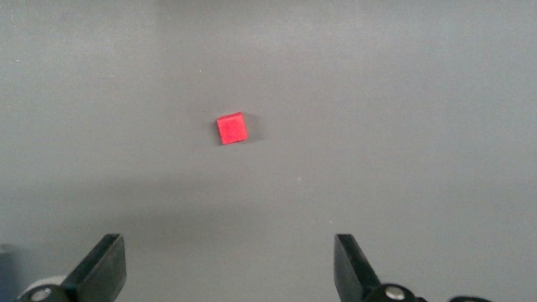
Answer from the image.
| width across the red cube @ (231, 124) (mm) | 38 |
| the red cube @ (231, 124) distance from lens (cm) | 52.2 |
